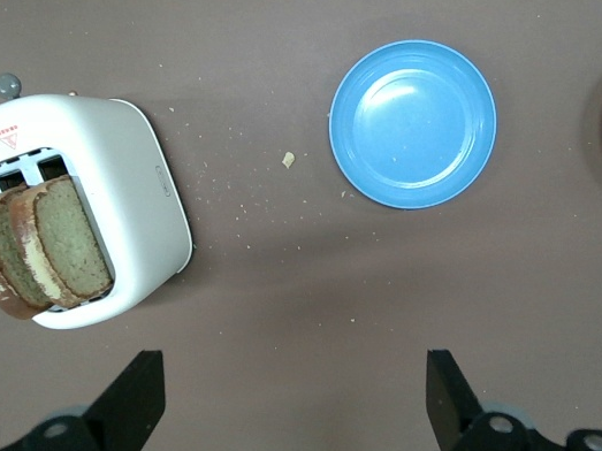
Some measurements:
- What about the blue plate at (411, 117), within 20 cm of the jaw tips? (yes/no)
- no
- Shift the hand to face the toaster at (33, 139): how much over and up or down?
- The lateral and vertical move bringing the gripper in line with the toaster at (33, 139) is 25.4 cm left and 8.8 cm up.
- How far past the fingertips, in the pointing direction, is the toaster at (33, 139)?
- The gripper's remaining advance to be level with the toaster at (33, 139) is 24.5 cm.
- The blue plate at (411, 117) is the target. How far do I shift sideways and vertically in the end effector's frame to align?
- The in-plane displacement from the gripper axis to the blue plate at (411, 117) amounts to 11.5 cm right and 11.8 cm up.
